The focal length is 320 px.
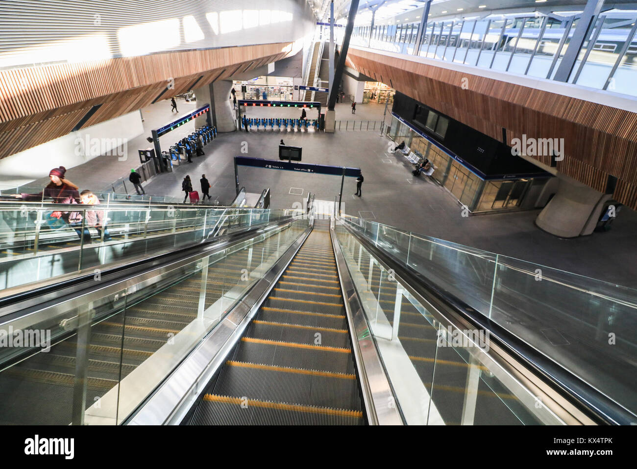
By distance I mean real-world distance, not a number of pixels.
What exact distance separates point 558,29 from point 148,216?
9.88 metres

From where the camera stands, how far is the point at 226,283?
3816 millimetres

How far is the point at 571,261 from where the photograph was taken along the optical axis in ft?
41.3

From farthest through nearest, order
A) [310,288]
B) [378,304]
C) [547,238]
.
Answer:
[547,238]
[310,288]
[378,304]

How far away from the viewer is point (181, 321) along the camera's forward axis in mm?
2787

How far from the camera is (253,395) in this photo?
2.52 m

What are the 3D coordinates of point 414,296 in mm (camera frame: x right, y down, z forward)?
(813, 523, 2736)

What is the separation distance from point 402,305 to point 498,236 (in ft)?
43.1

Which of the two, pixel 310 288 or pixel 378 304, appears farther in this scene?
pixel 310 288

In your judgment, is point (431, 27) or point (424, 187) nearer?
point (431, 27)

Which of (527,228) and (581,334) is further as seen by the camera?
(527,228)

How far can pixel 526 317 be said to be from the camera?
2250 millimetres

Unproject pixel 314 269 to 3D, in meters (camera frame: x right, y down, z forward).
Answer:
(-0.08, 0.80, 7.42)

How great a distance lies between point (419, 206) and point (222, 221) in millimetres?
11681

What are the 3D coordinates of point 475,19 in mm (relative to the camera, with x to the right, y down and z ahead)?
(4899, -6702, 10109)

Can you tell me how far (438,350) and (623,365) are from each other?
0.90m

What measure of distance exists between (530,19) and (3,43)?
11.5 metres

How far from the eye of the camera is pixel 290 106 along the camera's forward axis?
26906 mm

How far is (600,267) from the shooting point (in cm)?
1234

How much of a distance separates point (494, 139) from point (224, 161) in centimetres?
1499

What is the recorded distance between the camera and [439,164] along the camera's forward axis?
64.3 feet

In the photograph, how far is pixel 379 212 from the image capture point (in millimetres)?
15844

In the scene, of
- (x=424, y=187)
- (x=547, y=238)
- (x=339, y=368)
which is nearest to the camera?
(x=339, y=368)
